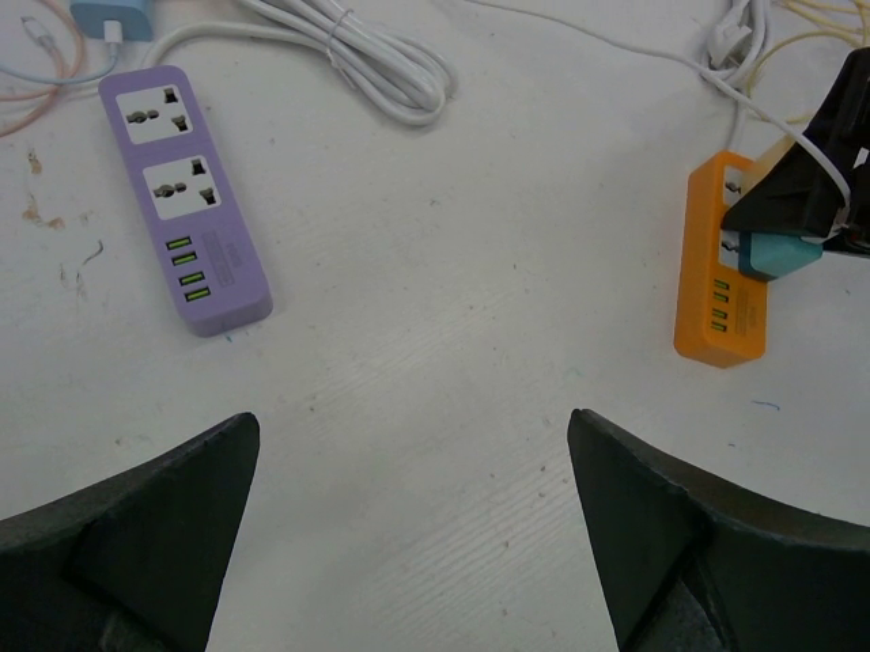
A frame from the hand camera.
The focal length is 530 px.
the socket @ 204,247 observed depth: 287 mm.
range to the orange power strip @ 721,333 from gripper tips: 275 mm.
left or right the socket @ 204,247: Left.
